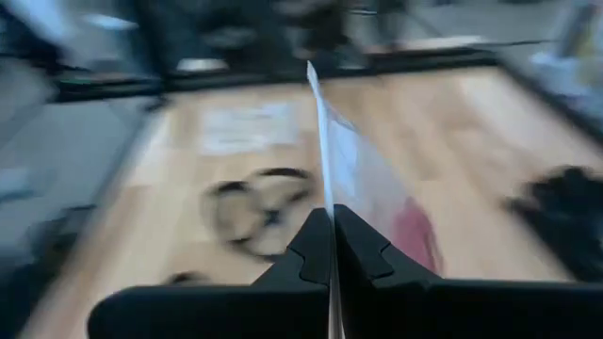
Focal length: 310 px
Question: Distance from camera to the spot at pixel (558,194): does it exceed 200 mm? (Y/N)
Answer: Y.

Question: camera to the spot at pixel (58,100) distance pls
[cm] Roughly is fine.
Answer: 68 cm.

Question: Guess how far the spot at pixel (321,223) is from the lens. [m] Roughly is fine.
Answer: 0.09 m.

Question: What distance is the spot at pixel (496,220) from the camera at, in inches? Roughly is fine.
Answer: 14 in.

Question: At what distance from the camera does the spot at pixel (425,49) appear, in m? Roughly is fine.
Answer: 0.72 m.

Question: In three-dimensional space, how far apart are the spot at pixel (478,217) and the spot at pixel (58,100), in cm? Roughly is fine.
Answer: 84 cm.

